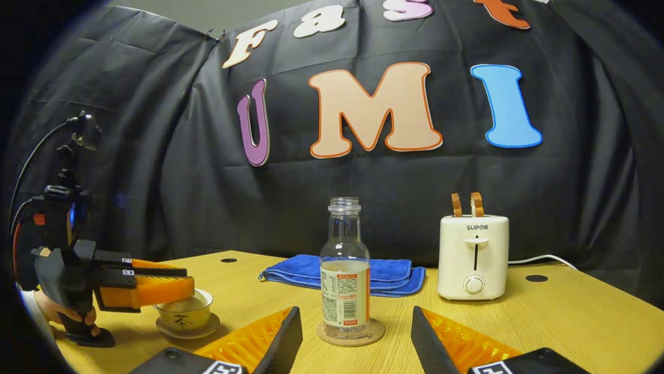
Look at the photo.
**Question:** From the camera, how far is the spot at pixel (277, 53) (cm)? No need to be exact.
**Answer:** 87

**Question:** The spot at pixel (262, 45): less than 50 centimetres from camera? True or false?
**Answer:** false

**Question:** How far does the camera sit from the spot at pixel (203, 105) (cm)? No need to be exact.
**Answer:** 97

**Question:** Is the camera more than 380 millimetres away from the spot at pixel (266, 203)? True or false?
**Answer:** true

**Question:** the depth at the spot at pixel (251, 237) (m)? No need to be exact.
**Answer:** 0.85

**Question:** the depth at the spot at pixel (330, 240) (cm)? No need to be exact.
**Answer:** 28

